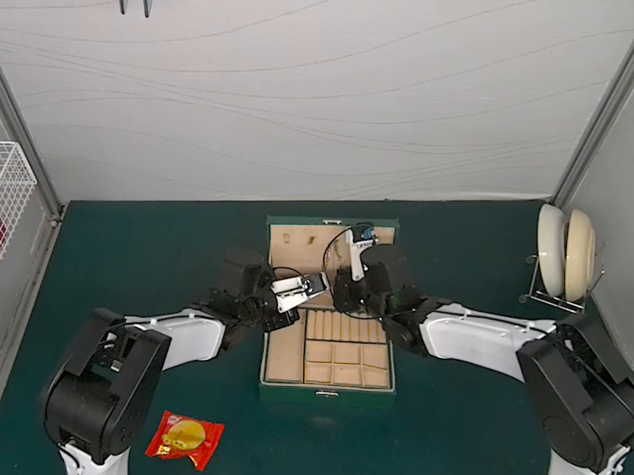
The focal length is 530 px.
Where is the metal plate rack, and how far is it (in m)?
(536, 293), 1.040 m
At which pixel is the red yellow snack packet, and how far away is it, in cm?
(175, 436), 86.9 cm
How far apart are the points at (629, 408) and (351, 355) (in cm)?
48.0
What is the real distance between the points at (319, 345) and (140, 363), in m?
0.474
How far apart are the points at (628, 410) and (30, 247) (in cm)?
113.8
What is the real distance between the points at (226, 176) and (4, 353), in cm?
57.9
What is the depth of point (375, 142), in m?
1.164
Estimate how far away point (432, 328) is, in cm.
68.5
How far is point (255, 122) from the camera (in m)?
1.103
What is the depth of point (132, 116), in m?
1.082
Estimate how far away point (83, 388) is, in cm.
52.9
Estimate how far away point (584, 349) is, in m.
0.532
